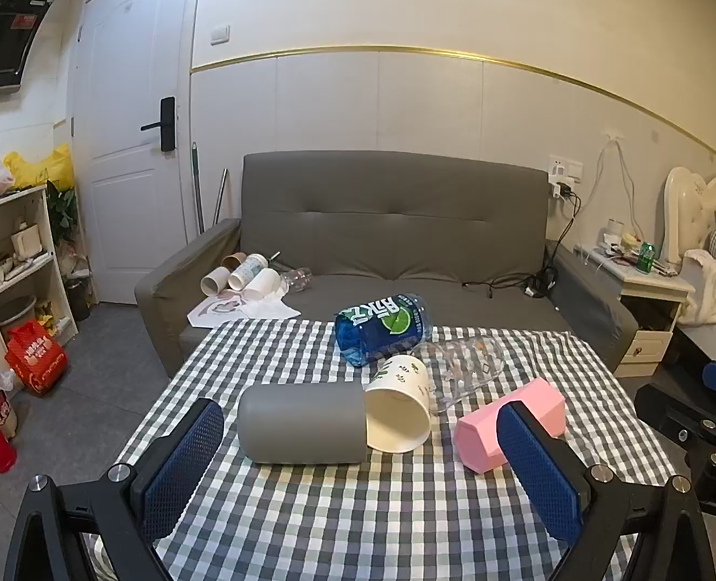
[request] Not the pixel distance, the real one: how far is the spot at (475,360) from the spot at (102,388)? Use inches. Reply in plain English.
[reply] In the real scene, the spot at (475,360) and the spot at (102,388) are separated by 52.8in, point to point.
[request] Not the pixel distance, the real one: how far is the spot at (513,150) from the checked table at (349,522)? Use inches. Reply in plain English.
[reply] In the real scene, the spot at (513,150) and the checked table at (349,522) are separated by 51.7in, point to point.
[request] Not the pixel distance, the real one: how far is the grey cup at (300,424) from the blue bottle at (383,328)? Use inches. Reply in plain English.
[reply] In the real scene, the grey cup at (300,424) and the blue bottle at (383,328) are separated by 6.9in, point to point.
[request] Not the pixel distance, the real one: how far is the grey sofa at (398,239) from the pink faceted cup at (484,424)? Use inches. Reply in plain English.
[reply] In the real scene, the grey sofa at (398,239) and the pink faceted cup at (484,424) are separated by 38.4in, point to point.
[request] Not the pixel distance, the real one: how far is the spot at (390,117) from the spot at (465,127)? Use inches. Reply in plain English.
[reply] In the real scene, the spot at (390,117) and the spot at (465,127) are separated by 11.2in, point to point.
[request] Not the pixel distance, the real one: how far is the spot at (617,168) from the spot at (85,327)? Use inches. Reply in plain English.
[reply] In the real scene, the spot at (617,168) and the spot at (85,327) are separated by 108.6in, point to point.
